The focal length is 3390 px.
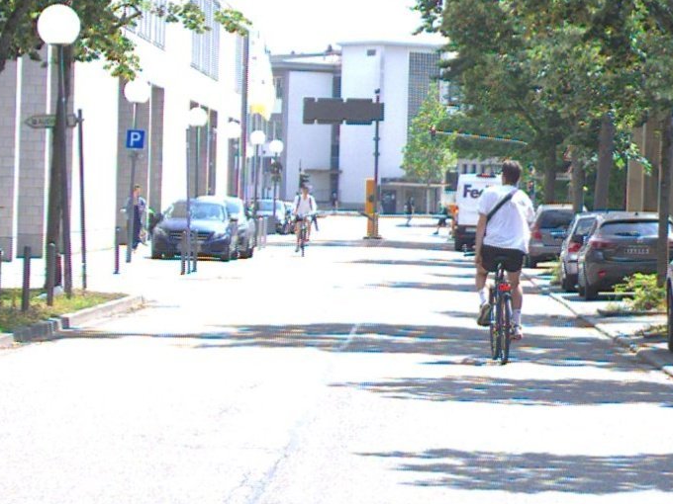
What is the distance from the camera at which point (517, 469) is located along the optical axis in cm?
1858

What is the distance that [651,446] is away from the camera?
2076 centimetres

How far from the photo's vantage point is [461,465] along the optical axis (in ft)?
62.3

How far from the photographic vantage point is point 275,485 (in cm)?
1730

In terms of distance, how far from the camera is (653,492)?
17621mm

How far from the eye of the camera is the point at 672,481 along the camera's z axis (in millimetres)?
18325

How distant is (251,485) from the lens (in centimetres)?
1719
